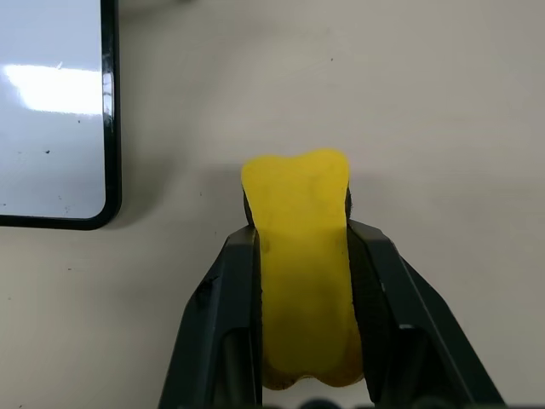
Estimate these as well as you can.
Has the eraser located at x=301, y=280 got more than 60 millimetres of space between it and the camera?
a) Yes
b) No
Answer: a
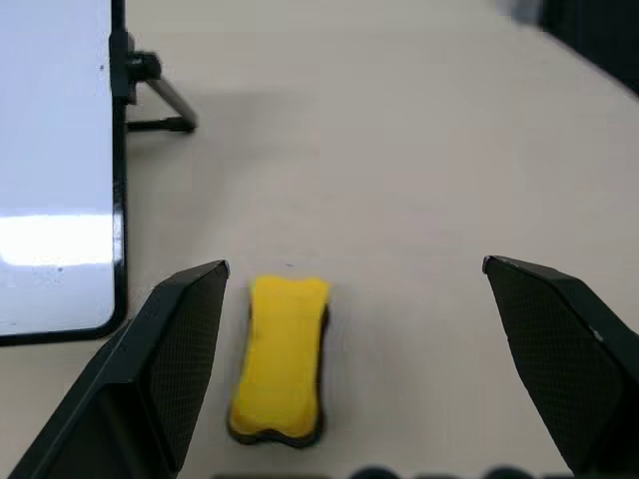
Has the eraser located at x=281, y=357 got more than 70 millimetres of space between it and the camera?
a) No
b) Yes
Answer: b
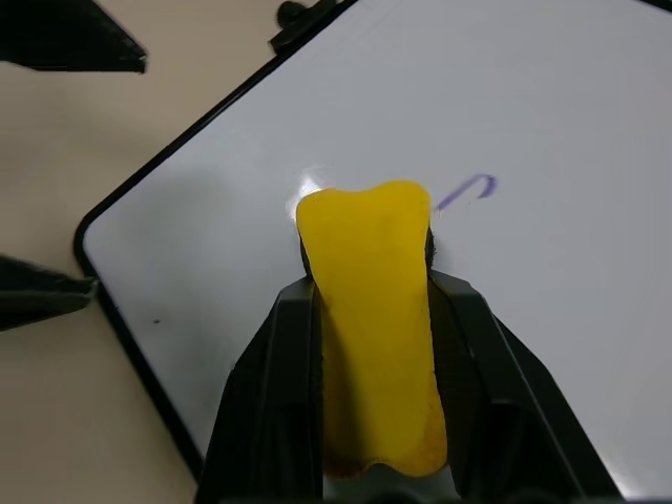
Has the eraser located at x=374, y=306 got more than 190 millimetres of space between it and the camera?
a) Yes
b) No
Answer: b
